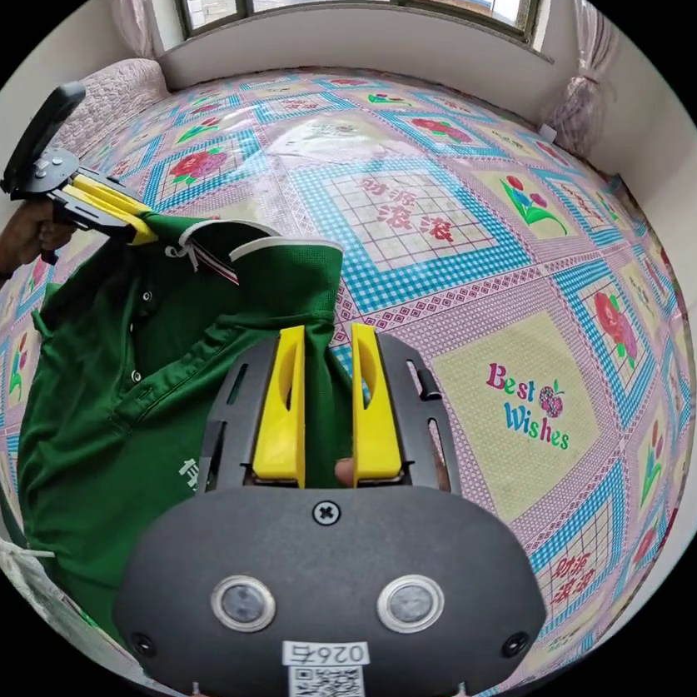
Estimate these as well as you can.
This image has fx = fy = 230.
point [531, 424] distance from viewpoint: 0.18m
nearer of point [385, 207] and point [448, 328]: Point [448, 328]
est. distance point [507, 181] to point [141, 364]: 0.61m
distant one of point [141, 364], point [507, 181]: Point [507, 181]
